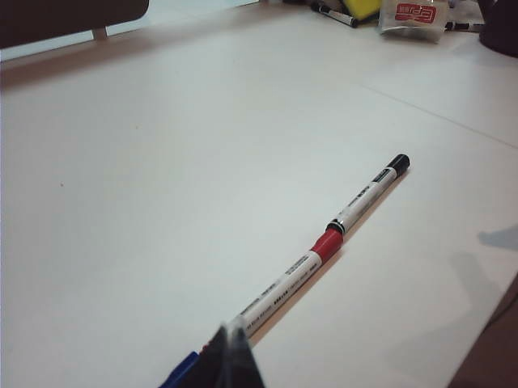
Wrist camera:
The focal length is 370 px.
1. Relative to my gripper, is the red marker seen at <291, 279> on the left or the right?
right
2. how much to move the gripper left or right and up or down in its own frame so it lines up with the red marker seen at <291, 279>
right 1.1 in and down 4.1 in
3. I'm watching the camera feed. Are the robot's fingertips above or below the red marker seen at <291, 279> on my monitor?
below
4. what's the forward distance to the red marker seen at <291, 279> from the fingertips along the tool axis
5.5 in
